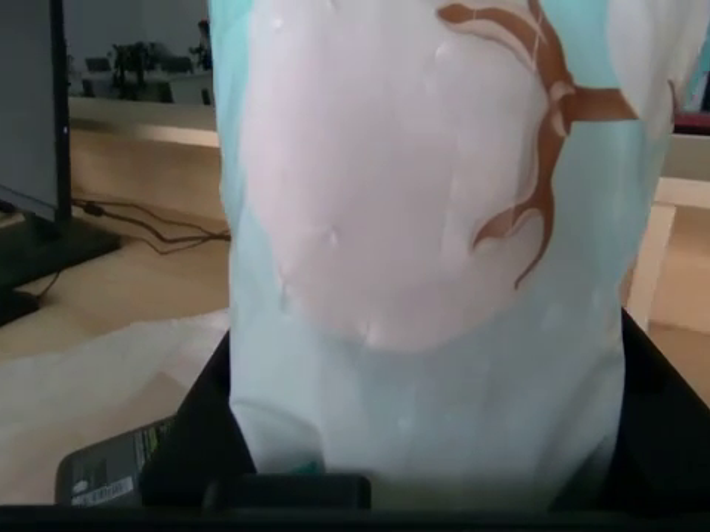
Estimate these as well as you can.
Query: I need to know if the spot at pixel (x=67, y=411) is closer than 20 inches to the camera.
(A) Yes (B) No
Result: (A) Yes
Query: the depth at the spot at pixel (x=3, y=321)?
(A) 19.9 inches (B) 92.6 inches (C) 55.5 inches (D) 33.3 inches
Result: (A) 19.9 inches
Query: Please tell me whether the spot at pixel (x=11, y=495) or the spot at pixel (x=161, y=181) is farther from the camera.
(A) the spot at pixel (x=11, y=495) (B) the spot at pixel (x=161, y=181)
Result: (B) the spot at pixel (x=161, y=181)
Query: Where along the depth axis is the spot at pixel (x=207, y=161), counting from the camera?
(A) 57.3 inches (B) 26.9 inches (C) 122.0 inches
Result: (B) 26.9 inches
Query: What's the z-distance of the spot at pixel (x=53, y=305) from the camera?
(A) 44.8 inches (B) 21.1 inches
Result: (B) 21.1 inches
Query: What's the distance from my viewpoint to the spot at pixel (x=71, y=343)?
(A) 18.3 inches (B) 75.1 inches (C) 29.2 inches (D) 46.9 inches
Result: (A) 18.3 inches
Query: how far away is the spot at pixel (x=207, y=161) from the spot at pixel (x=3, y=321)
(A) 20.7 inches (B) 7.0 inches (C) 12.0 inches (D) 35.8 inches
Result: (C) 12.0 inches
